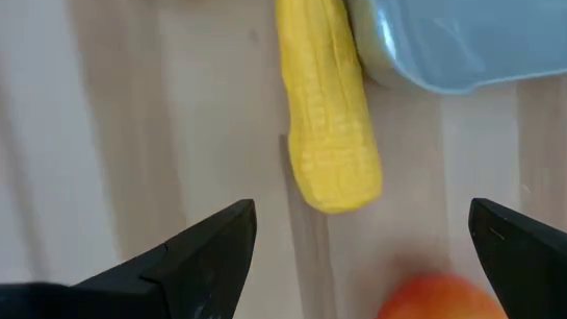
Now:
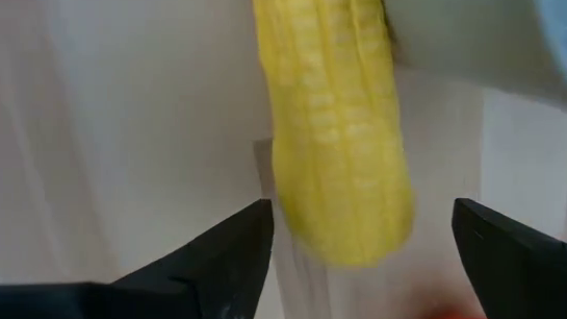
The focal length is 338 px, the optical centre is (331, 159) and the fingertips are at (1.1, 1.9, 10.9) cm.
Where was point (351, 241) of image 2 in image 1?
[335, 192]
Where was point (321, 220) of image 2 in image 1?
[315, 177]
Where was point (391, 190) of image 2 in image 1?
[363, 159]
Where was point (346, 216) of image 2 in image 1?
[331, 171]
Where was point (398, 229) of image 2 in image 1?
[369, 187]
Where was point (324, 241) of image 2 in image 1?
[317, 187]
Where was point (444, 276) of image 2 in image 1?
[422, 242]
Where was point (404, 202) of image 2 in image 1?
[373, 168]
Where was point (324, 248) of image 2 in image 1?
[319, 197]
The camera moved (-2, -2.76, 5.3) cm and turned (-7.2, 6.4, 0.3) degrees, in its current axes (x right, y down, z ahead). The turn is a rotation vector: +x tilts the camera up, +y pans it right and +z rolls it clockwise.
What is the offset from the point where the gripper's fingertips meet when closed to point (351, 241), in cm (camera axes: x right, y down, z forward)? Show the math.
In image 1: (335, 192)
Lens distortion: small
With the camera's turn undone = (335, 192) rotated by (7.2, -6.4, -0.3) degrees = (297, 150)
Shift in y = 150 - 241 = -91 px
Pixels from centre = 150 - 159 = -9 px
Depth = (focal length * move down - pixels from centre * move ahead) / shift = (338 * (-2.76) - (-9) * 5.3) / (-91) = (-932.88 - (-47.7)) / (-91) = -885.18 / (-91) = 9.7 cm
Right of the camera = (x - centre x) * depth / focal length = (351 - 331) * 9.7 / 338 = 0.6 cm
Down from the camera = (y - centre y) * depth / focal length = (241 - 159) * 9.7 / 338 = 2.4 cm
Offset = (right, down, depth) - fingertips = (0.6, 2.4, 9.7) - (1.1, 1.9, 10.9) = (-0.5, 0.5, -1.2) cm
If I closed now, would that point be between the fingertips? yes
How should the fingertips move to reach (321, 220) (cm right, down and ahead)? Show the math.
In image 1: (315, 177)
Lens distortion: small
With the camera's turn undone = (315, 177) rotated by (7.2, -6.4, -0.3) degrees = (277, 135)
Shift in y = 135 - 220 = -85 px
Pixels from centre = 135 - 159 = -24 px
Depth = (focal length * move down - pixels from centre * move ahead) / shift = (338 * (-2.76) - (-24) * 5.3) / (-85) = (-932.88 - (-127.2)) / (-85) = -805.68 / (-85) = 9.5 cm
Right of the camera = (x - centre x) * depth / focal length = (321 - 331) * 9.5 / 338 = -0.3 cm
Down from the camera = (y - centre y) * depth / focal length = (220 - 159) * 9.5 / 338 = 1.7 cm
Offset = (right, down, depth) - fingertips = (-0.3, 1.7, 9.5) - (1.1, 1.9, 10.9) = (-1.4, -0.2, -1.4) cm
If I closed now, would that point be between the fingertips? yes
